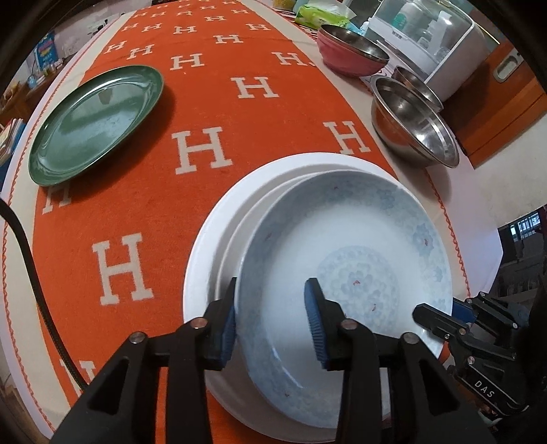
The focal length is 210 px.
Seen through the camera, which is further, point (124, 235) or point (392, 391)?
point (124, 235)

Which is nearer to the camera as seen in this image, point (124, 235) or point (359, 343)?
point (359, 343)

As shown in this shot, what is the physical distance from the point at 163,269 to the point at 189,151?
0.10 metres

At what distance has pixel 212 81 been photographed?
19.8 centimetres

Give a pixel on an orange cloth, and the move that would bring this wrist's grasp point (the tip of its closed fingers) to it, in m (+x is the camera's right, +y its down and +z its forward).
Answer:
(194, 205), offset (-0.059, -0.055, 0.020)

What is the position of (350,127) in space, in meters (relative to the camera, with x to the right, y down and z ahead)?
(0.093, -0.124, 0.216)

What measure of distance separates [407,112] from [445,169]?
115 millimetres

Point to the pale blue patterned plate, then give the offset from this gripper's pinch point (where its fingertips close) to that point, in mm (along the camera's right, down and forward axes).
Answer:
(342, 239), offset (49, -29, 11)

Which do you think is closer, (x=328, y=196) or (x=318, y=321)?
(x=318, y=321)

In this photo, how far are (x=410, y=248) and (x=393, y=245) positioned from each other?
19 millimetres

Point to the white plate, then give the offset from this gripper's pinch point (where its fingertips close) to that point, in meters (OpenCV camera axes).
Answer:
(205, 260), offset (-0.039, -0.018, -0.010)

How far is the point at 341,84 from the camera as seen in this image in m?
0.25

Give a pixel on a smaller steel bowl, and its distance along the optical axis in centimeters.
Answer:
(415,84), 26.1 centimeters

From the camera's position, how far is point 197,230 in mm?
145

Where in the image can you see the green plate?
[96,123]

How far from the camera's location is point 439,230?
0.20 meters

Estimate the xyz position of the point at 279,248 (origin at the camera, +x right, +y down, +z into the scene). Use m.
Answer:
(0.004, 0.010, 0.125)

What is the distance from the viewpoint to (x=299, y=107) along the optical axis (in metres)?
0.21

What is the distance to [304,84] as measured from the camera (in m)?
0.23

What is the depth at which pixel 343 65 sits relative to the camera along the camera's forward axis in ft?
0.78

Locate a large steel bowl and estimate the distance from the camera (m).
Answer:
(414, 126), 0.241 m

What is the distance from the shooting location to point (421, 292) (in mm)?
142

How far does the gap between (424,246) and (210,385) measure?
0.19 m
